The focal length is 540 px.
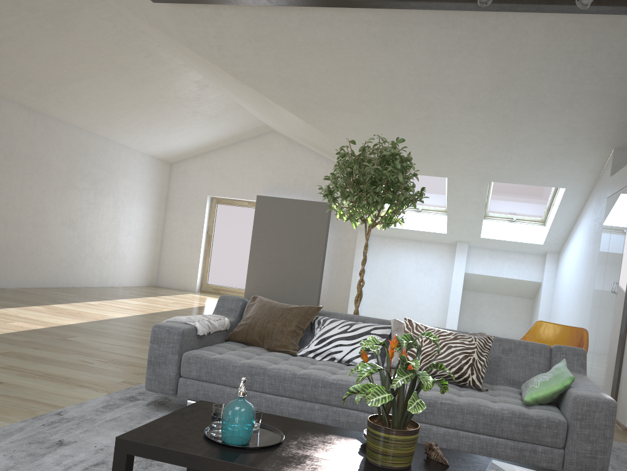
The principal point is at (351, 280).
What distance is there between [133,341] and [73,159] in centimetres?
546

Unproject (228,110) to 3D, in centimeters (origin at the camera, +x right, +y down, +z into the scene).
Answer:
(-228, -316, 1012)

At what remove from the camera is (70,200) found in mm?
9365

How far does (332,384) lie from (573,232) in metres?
6.76

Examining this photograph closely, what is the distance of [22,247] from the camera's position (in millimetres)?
8511

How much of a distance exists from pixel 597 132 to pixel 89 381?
5.94 metres

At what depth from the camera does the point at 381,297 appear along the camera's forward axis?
10.3m

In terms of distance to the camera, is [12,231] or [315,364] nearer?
[315,364]

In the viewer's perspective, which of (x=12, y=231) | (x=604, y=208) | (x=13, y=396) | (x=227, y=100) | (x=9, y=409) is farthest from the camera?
(x=227, y=100)

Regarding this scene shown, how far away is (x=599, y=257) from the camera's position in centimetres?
663

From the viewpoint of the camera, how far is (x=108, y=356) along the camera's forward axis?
4565mm

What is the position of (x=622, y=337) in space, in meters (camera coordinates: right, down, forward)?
(2.30, 0.48, 4.61)

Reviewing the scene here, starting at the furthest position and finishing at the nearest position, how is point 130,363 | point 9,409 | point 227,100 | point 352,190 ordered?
point 227,100 → point 130,363 → point 352,190 → point 9,409

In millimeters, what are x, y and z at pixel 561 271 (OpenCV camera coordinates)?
(3512, -155, 9086)

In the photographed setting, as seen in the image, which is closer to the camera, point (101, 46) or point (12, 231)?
point (101, 46)

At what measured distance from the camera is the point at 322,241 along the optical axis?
1112 centimetres

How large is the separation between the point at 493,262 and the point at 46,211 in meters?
7.68

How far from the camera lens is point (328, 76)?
21.2ft

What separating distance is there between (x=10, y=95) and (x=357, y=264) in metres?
6.05

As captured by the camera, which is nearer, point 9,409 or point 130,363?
point 9,409

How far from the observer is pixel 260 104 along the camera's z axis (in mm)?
8215

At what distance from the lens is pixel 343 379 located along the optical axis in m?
2.91

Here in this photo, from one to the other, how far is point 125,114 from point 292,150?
11.4ft
